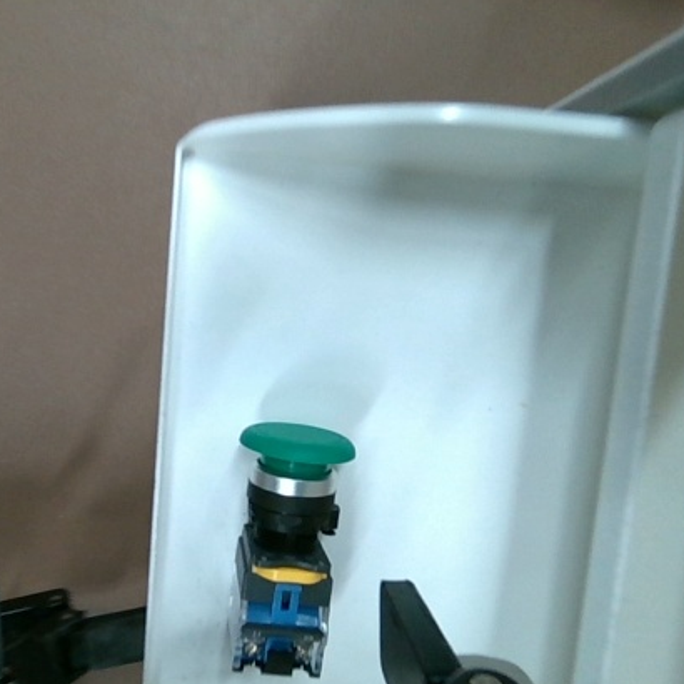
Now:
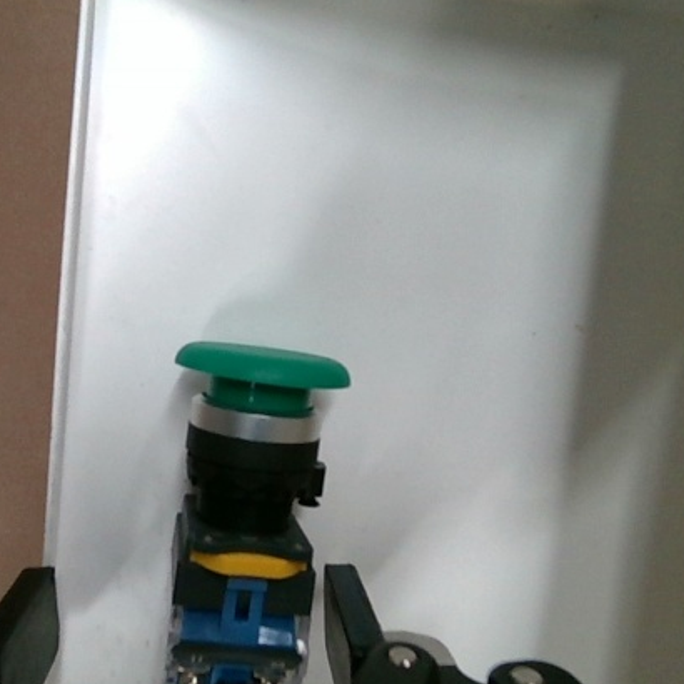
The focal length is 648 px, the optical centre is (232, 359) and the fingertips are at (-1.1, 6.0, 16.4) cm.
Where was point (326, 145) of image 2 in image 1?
[341, 280]
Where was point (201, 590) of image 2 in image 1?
[259, 590]
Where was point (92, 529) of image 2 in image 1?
[182, 544]
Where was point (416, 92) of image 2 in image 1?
[404, 241]
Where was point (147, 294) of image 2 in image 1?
[219, 385]
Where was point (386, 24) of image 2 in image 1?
[383, 194]
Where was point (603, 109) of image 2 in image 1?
[538, 250]
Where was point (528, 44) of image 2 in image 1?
[484, 204]
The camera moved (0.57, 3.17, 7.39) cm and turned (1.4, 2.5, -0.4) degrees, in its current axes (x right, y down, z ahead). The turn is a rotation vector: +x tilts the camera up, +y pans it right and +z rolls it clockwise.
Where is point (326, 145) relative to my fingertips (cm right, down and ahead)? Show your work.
Match in image 1: (341, 280)
Lens distortion: small
Corrected for the turn = (341, 280) rotated by (-1.4, -2.5, 0.4) degrees = (312, 297)
Parallax in y = 297 - 145 = 152 px
Pixels from centre = 297 - 359 = -62 px
Depth = (focal length * move down - pixels from centre * move ahead) / parallax = (648 * 3.17 - (-62) * 7.39) / 152 = (2054.16 - (-458.18)) / 152 = 2512.34 / 152 = 16.5 cm
Right of the camera = (x - centre x) * depth / focal length = (326 - 232) * 16.5 / 648 = 2.4 cm
Down from the camera = (y - centre y) * depth / focal length = (145 - 359) * 16.5 / 648 = -5.4 cm
Offset = (right, down, depth) - fingertips = (2.4, -5.4, 16.5) - (-1.1, 6.0, 16.4) = (3.5, -11.4, 0.1) cm
Is that point where the fingertips would close? no
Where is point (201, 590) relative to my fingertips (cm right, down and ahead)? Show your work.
Match in image 1: (259, 590)
Lens distortion: small
Corrected for the turn = (259, 590) rotated by (-1.4, -2.5, 0.4) degrees = (229, 608)
Parallax in x = 229 - 201 = 28 px
Pixels from centre = 229 - 232 = -3 px
Depth = (focal length * move right - pixels from centre * move ahead) / parallax = (648 * 0.57 - (-3) * 7.39) / 28 = (369.36 - (-22.17)) / 28 = 391.53 / 28 = 14.0 cm
Right of the camera = (x - centre x) * depth / focal length = (201 - 232) * 14.0 / 648 = -0.7 cm
Down from the camera = (y - centre y) * depth / focal length = (590 - 359) * 14.0 / 648 = 5.0 cm
Offset = (right, down, depth) - fingertips = (-0.7, 5.0, 14.0) - (-1.1, 6.0, 16.4) = (0.4, -1.0, -2.4) cm
Is that point where the fingertips would close? maybe
